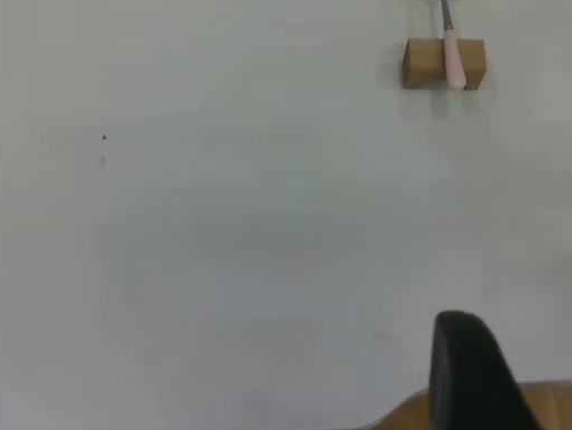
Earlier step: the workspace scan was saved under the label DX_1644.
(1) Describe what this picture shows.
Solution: A mostly bare, pale grey-white surface is seen from above, with a utensil with a pink handle resting on a small brown block near the top, and a dark gripper finger and a brown area at the lower right.
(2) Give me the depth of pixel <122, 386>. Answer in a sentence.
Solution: Along the camera's viewing axis, pixel <122, 386> is 46 cm out.
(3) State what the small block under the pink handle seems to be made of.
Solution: It seems to be made of wood.
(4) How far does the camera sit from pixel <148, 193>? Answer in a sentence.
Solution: Along the camera's viewing axis, pixel <148, 193> is 51 cm out.
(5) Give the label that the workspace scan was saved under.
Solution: The workspace scan was saved under the label DX_1644.
